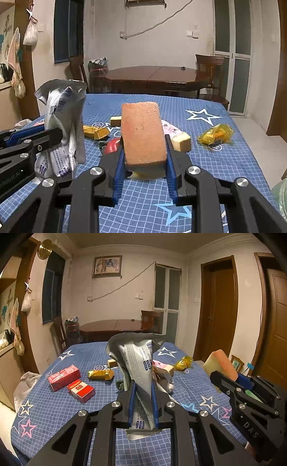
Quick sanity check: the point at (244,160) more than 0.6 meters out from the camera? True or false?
false

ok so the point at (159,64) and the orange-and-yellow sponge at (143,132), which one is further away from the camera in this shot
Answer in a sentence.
I'd go with the point at (159,64).

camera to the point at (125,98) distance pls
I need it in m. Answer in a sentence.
The point at (125,98) sits about 0.78 meters away.

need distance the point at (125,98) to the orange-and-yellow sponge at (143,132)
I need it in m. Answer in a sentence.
I'd say 0.69 meters.

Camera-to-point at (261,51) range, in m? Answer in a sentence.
It's roughly 1.74 meters from the lens.

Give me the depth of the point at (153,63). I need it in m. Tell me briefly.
Maybe 2.24 meters.

